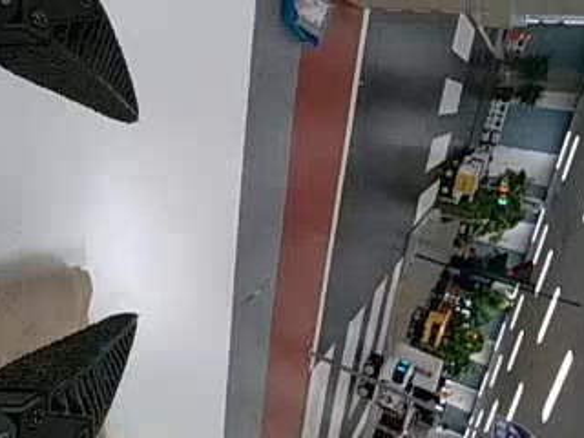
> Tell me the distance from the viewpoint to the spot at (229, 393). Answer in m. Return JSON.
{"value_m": 2.47}
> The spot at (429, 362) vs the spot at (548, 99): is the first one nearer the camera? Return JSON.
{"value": true}
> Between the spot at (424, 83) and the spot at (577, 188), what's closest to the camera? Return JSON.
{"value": "spot at (424, 83)"}
